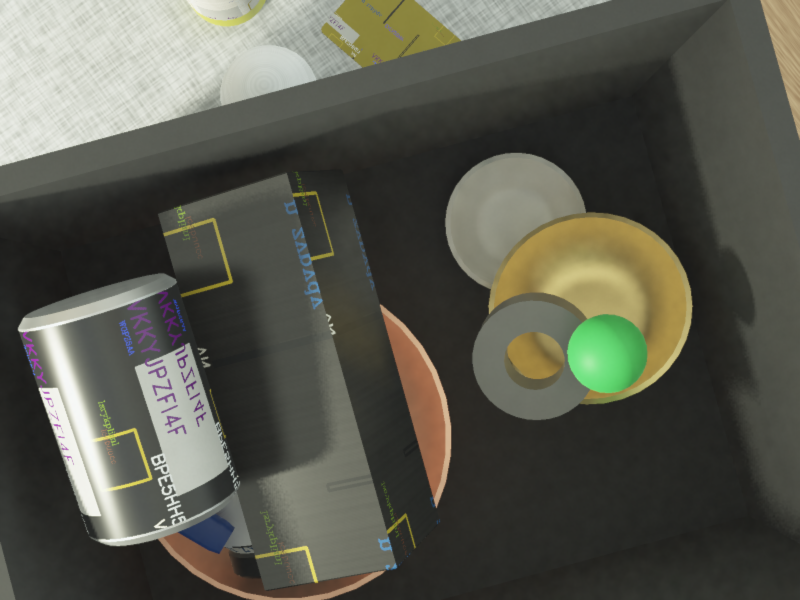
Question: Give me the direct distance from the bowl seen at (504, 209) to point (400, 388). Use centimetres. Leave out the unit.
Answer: 17.2

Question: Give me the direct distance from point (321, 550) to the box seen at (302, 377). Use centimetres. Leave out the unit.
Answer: 8.5

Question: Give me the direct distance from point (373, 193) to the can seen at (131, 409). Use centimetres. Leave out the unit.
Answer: 27.1

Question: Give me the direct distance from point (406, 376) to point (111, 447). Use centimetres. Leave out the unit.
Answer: 23.3

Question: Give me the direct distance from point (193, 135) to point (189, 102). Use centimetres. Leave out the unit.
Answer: 23.1

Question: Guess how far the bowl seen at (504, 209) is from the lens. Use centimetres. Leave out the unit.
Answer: 72.3

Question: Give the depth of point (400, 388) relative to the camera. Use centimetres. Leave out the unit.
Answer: 60.2

